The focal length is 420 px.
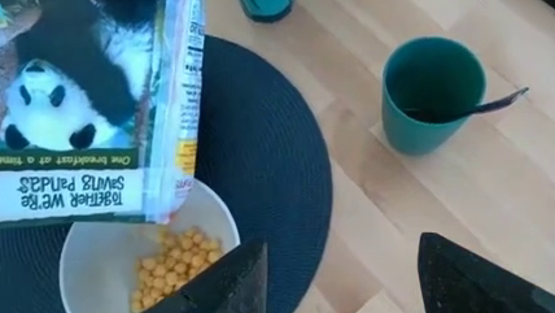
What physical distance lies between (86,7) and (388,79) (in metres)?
0.228

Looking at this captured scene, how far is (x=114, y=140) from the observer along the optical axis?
28.4 centimetres

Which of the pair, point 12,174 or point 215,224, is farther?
point 215,224

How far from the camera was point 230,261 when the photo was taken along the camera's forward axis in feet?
0.281

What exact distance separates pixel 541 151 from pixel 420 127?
0.161 meters

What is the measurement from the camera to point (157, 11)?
287 mm

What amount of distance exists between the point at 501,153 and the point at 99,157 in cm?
35.4

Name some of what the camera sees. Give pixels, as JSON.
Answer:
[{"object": "dark handle", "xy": [499, 99]}]

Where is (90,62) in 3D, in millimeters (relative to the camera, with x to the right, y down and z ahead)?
(-118, -59, 277)

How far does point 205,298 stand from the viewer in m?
0.068

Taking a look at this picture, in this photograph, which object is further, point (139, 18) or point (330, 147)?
point (330, 147)

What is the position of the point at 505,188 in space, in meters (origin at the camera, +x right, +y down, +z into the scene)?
(0.217, 0.031, 0.386)

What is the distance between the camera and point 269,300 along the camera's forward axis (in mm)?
383

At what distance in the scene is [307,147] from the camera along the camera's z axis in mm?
428

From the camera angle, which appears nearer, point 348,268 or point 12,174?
point 12,174

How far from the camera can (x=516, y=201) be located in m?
0.380

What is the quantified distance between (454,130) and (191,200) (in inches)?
9.21

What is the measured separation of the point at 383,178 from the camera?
1.338 ft
